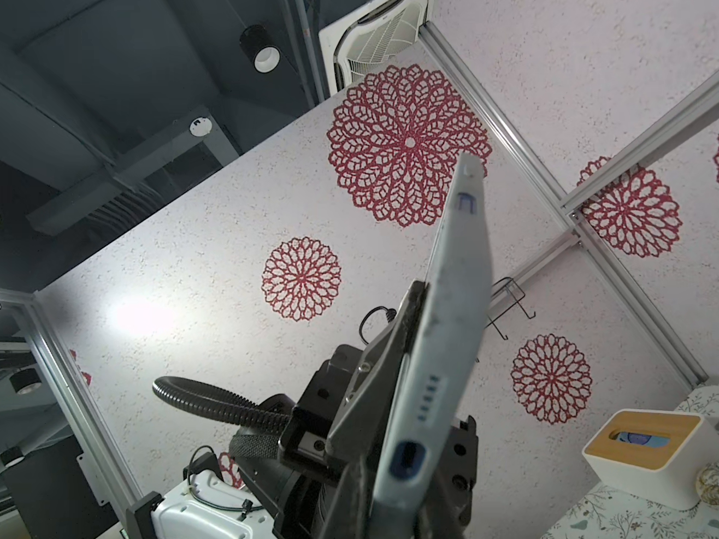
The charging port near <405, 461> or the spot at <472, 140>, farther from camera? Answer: The spot at <472, 140> is deeper.
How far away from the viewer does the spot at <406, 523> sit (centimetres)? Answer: Close to 7.6 centimetres.
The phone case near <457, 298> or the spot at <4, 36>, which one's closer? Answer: the phone case near <457, 298>
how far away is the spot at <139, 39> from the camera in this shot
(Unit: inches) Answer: Roughly 98.0 inches from the viewpoint.
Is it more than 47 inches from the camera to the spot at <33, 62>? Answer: yes
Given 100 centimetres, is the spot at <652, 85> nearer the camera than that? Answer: yes
